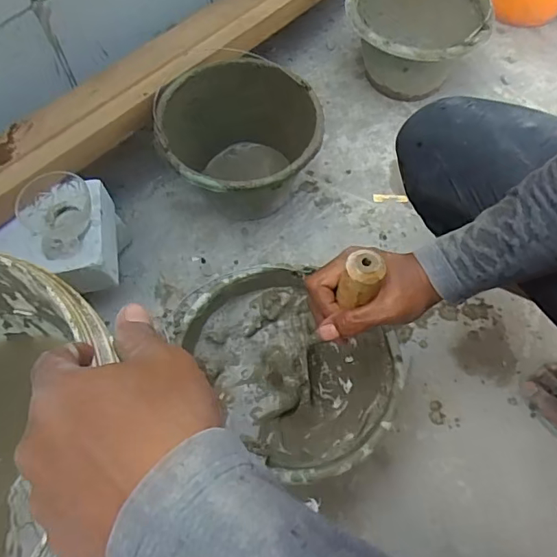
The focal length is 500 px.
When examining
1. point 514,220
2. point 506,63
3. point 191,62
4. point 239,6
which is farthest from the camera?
point 506,63

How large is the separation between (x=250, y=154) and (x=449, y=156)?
1.432 feet

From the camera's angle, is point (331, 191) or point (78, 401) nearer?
point (78, 401)

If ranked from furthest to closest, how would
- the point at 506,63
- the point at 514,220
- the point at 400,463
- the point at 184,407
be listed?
the point at 506,63
the point at 400,463
the point at 514,220
the point at 184,407

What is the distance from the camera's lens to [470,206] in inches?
21.23

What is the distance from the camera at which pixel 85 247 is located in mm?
685

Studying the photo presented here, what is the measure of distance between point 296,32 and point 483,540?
95.6 cm

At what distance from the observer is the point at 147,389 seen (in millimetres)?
228

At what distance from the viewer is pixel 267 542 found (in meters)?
0.184

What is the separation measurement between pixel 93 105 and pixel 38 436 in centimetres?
64.1

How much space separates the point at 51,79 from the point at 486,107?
778 mm

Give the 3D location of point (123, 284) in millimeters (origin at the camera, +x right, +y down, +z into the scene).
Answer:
(-245, 6, 810)

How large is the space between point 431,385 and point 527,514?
0.629ft

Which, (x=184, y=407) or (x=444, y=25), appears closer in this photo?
(x=184, y=407)

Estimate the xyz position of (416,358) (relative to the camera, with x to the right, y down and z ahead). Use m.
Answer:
(0.206, 0.117, 0.750)

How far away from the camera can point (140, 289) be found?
2.663ft

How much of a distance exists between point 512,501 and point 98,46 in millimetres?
1016

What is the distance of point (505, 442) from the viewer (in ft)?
2.289

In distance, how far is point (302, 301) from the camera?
25.51 inches

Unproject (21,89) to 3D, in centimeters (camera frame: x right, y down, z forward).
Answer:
(-45.7, -33.9, 88.9)

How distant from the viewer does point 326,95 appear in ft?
3.186

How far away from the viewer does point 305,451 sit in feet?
1.882

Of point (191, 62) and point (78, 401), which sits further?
point (191, 62)
